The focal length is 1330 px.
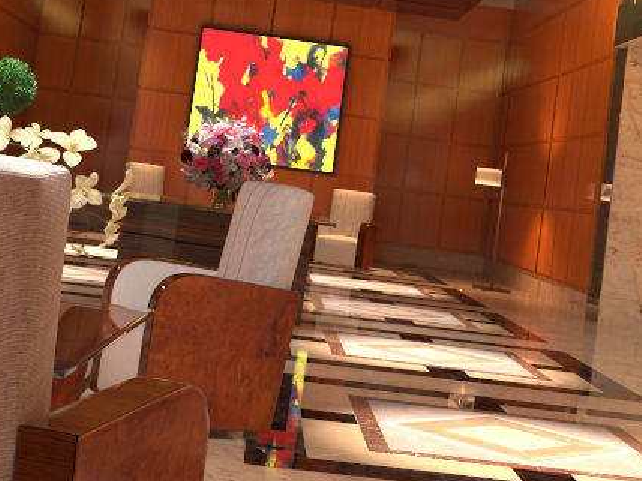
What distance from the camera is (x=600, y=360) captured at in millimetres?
9647

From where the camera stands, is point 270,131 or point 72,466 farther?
point 270,131

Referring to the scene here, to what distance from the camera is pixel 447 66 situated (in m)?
19.8

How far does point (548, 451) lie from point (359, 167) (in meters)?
12.0

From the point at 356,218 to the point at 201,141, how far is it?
25.7 feet

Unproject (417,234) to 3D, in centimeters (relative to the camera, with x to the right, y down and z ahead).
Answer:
(144, -9, 1987)

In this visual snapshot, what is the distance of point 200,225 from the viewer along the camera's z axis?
352 inches

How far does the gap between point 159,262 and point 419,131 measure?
570 inches

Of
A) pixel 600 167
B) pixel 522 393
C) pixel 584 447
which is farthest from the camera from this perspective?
pixel 600 167

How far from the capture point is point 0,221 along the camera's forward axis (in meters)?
2.03

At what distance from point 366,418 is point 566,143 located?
9.68 m

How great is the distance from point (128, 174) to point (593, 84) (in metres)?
11.0

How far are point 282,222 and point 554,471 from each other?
1.43 m

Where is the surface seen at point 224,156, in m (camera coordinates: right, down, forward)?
(-0.67, -0.59, 9.29)

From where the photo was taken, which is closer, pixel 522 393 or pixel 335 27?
pixel 522 393

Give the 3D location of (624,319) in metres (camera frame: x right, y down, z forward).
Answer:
(2.96, 0.77, 13.05)

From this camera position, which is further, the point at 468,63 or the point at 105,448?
the point at 468,63

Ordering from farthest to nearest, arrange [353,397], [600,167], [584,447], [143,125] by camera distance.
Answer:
[143,125], [600,167], [353,397], [584,447]

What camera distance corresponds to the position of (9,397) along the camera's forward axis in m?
2.07

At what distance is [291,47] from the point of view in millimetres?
17420

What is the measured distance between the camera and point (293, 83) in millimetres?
17436

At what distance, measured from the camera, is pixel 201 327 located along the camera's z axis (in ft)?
16.5

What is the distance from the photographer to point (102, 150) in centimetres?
1964
